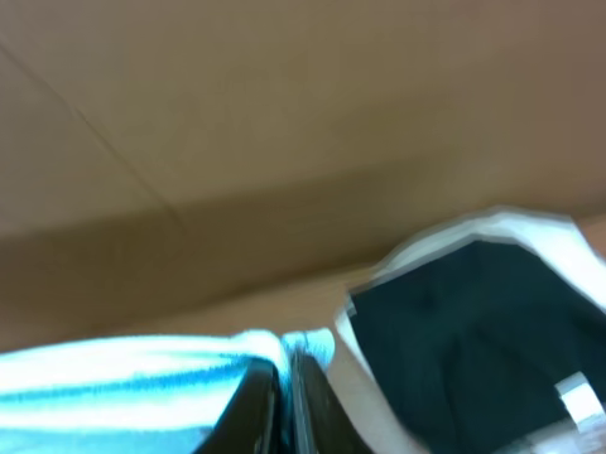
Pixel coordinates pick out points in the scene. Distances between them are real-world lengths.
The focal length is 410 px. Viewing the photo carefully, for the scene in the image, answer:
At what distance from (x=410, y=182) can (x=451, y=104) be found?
113mm

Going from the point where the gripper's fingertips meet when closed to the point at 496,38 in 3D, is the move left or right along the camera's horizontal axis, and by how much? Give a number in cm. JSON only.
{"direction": "right", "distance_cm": 15.7}

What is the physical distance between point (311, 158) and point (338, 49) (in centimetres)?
12.4

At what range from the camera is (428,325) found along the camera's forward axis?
38.8cm

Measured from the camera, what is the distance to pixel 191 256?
0.541 metres

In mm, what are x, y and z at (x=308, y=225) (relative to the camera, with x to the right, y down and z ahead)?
(7, -2, 518)

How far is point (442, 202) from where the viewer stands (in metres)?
0.518

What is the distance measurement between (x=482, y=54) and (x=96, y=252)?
0.467 m

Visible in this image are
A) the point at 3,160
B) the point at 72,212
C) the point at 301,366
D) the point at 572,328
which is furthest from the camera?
the point at 72,212

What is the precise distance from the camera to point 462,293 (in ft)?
1.313

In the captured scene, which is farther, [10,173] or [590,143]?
[590,143]

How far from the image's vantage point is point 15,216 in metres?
0.415

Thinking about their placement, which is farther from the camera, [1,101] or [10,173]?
[10,173]

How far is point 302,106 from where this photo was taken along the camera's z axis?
0.356 m

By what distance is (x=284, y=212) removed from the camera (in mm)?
489

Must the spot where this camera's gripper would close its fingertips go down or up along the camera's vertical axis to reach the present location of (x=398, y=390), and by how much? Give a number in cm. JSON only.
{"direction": "down", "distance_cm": 12.2}

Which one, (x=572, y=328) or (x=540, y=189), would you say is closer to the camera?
(x=572, y=328)

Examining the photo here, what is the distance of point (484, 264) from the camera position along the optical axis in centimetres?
41.9

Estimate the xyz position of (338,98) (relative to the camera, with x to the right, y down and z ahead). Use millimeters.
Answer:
(31, -111, 356)

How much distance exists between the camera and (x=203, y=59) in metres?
0.300

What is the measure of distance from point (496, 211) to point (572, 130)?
0.137 metres

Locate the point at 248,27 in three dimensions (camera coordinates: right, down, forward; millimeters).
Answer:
(-39, -141, 285)

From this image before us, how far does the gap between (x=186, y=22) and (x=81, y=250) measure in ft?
1.101

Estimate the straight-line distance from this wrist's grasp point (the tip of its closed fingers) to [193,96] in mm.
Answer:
284

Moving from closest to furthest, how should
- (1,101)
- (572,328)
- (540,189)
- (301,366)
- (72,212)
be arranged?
(301,366), (1,101), (572,328), (72,212), (540,189)

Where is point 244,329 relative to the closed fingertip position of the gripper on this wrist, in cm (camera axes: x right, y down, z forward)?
(-8.7, 12.5, 53.8)

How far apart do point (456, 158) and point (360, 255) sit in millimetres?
209
